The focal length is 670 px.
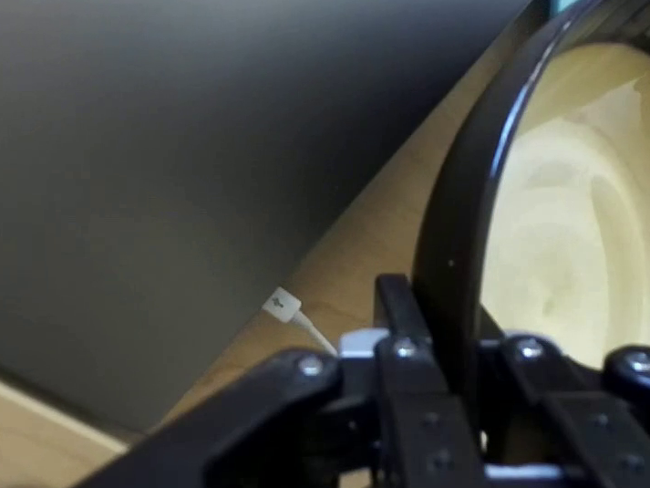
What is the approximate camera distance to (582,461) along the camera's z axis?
90mm

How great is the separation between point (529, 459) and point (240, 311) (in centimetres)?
15.0

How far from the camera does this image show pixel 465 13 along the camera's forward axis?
229mm

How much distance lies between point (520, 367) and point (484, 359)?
0.045ft

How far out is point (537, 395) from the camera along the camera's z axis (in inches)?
4.28

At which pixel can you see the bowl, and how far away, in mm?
(604, 218), 224 mm

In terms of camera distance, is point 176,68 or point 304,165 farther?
point 304,165

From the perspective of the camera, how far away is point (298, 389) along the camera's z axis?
112 millimetres

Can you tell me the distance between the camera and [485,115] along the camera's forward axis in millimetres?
154

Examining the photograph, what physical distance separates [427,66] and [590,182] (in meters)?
0.07

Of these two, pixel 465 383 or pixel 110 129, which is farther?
pixel 110 129

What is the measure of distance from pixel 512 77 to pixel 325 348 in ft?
0.50

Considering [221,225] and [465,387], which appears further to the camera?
[221,225]

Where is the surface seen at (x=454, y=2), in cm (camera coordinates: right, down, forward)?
(4.3, -8.1, 22.6)

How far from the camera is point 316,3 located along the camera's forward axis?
0.21m

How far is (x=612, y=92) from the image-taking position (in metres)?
0.21

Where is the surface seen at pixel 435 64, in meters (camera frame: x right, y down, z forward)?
(0.038, -0.062, 0.234)

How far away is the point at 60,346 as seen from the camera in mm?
225
